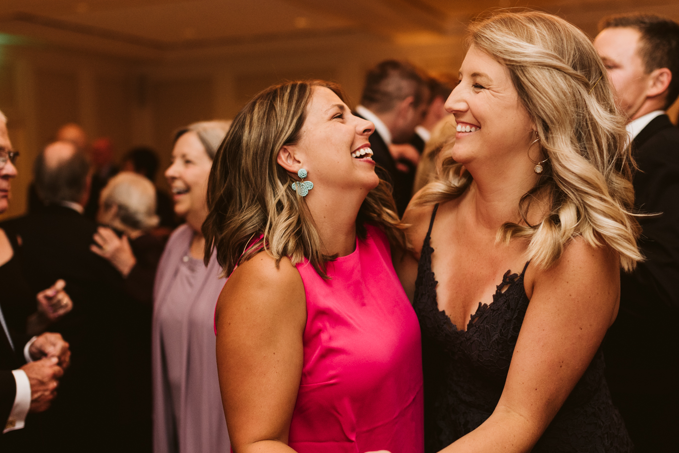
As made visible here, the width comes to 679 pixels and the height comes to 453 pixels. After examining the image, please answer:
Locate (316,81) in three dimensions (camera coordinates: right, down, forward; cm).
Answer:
(-5, -34, 165)

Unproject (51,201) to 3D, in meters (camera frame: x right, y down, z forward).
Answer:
(-1.33, -0.12, 3.26)

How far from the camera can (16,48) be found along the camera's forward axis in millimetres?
9467

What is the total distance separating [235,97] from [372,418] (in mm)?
10154

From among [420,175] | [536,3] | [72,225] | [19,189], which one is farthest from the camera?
[19,189]

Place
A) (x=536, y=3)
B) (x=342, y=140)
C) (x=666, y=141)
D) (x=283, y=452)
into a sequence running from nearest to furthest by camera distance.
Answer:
(x=283, y=452) → (x=342, y=140) → (x=666, y=141) → (x=536, y=3)

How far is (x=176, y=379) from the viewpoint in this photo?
2457mm

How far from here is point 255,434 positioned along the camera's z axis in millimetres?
1349

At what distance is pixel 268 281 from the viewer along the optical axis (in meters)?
1.41

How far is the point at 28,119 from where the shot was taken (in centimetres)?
959

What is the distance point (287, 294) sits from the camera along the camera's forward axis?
1415 millimetres

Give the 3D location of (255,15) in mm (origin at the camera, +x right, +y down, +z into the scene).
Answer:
(-1011, -2532, 8520)

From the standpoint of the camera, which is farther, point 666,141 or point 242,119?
point 666,141

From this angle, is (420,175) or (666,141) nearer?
(666,141)

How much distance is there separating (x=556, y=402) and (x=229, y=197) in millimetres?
838

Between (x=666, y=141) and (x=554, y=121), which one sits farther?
(x=666, y=141)

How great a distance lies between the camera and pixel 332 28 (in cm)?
960

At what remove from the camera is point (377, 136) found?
9.86 ft

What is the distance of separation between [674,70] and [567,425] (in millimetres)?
1294

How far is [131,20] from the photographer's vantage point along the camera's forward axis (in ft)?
28.4

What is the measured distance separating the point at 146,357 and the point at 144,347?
43 millimetres

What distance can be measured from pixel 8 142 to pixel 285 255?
1241mm

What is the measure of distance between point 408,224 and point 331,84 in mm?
418
